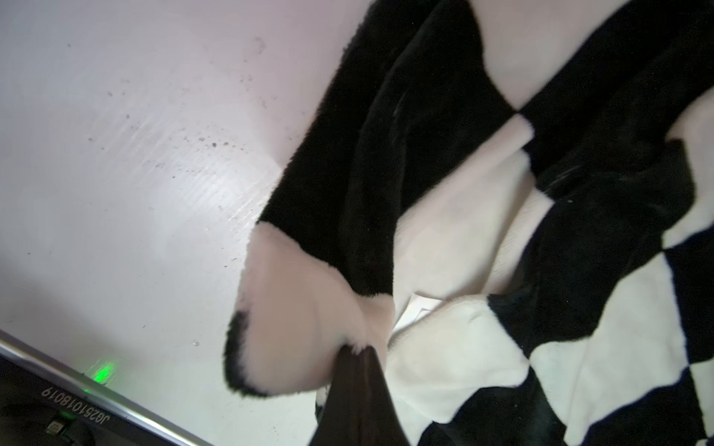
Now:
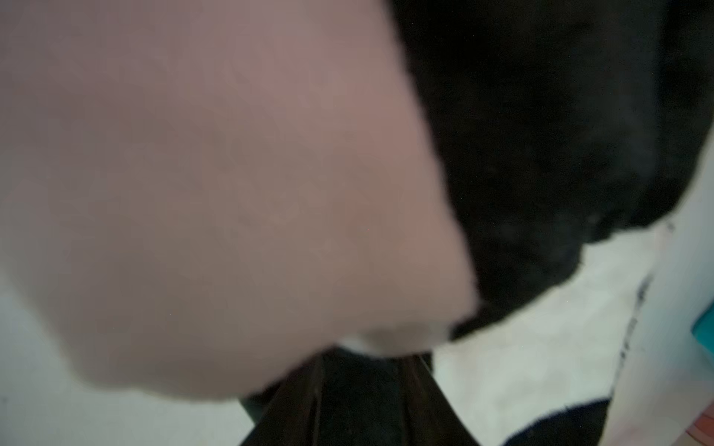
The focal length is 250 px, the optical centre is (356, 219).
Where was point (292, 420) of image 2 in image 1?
on the gripper
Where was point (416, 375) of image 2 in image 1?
on the gripper
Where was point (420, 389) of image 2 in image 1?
on the gripper
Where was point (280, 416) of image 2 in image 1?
on the gripper
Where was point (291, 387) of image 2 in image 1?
on the gripper
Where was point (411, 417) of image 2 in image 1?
on the gripper
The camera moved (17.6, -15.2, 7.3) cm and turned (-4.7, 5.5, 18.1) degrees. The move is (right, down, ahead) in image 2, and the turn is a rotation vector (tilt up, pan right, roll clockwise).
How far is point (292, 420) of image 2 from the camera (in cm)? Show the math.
In image 1: it moves with the camera, so can't triangulate
Depth ≈ 6.3 cm
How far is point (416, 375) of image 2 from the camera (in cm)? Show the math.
In image 1: it moves with the camera, so can't triangulate
Depth ≈ 7.6 cm
